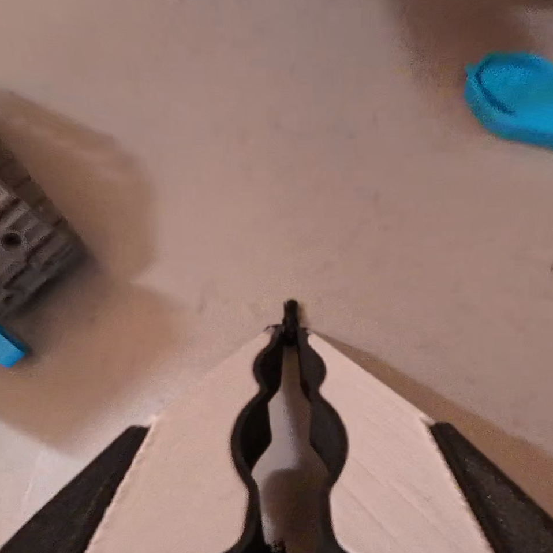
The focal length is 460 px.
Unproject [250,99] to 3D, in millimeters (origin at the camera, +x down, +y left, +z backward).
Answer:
(-63, 9, -197)

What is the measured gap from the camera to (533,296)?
0.15m

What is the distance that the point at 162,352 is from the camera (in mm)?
163

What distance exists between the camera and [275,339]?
128 mm

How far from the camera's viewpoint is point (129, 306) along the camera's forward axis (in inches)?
6.77

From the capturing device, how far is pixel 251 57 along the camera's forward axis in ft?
0.67

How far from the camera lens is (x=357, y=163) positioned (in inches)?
7.00

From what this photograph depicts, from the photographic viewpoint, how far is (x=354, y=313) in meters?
0.16

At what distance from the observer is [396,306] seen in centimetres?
15.4

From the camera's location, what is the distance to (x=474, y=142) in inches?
6.78
